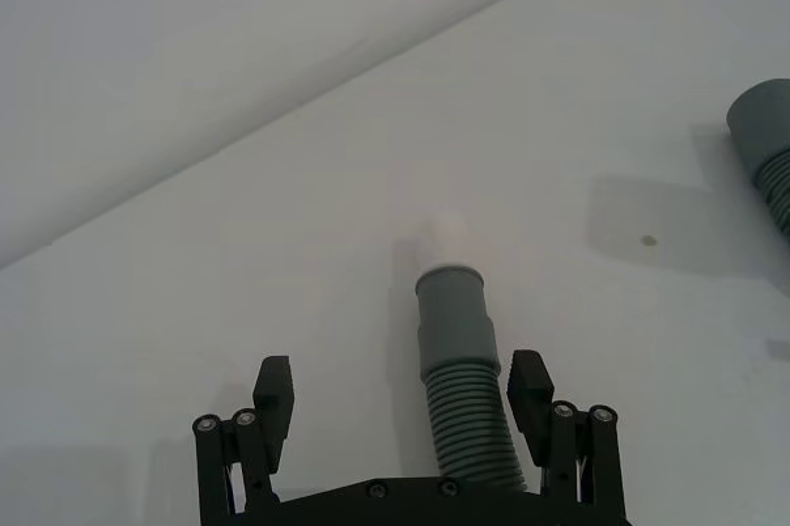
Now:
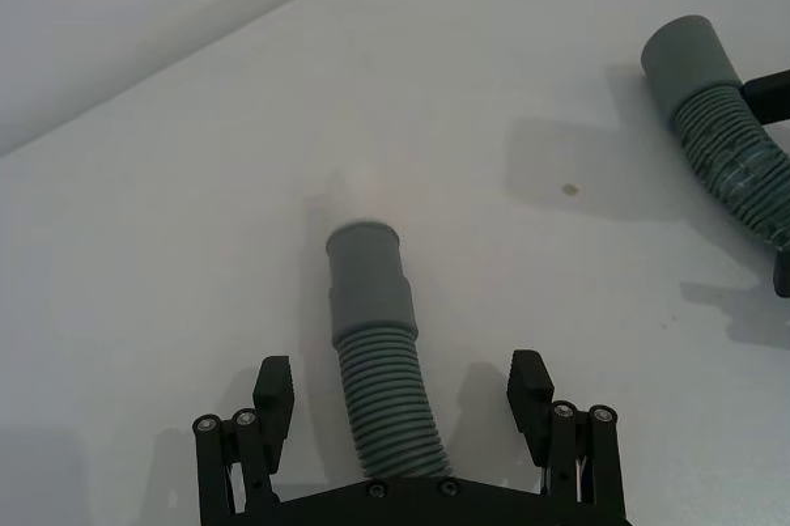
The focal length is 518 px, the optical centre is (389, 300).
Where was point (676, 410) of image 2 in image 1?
[755, 466]
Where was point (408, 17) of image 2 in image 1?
[496, 80]
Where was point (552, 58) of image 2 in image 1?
[635, 117]
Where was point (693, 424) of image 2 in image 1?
[774, 482]
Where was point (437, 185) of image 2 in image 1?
[520, 236]
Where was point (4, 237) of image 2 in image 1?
[141, 269]
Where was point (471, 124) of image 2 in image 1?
[554, 181]
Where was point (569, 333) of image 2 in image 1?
[645, 382]
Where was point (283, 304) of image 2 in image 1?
[375, 340]
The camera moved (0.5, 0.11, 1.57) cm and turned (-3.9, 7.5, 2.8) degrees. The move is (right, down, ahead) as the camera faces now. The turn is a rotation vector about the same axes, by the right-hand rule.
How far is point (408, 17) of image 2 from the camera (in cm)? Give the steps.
Match in image 1: (496, 80)
Lens distortion: small
Without the rotation = (496, 80) rotated by (3.9, -7.5, -2.8) degrees = (417, 38)
Parallax in y = 38 - 17 = 21 px
Pixels from centre = 38 - 300 = -262 px
Depth = (focal length · move down - pixels from centre · move ahead) / parallax = (518 · 0.11 - (-262) · 1.57) / 21 = (56.98 - (-411.34)) / 21 = 468.32 / 21 = 22.3 cm
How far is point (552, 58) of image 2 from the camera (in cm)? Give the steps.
Match in image 1: (635, 117)
Lens distortion: small
Without the rotation = (635, 117) rotated by (3.9, -7.5, -2.8) degrees = (552, 77)
Parallax in y = 77 - 58 = 19 px
Pixels from centre = 77 - 300 = -223 px
Depth = (focal length · move down - pixels from centre · move ahead) / parallax = (518 · 0.11 - (-223) · 1.57) / 19 = (56.98 - (-350.11)) / 19 = 407.09 / 19 = 21.4 cm
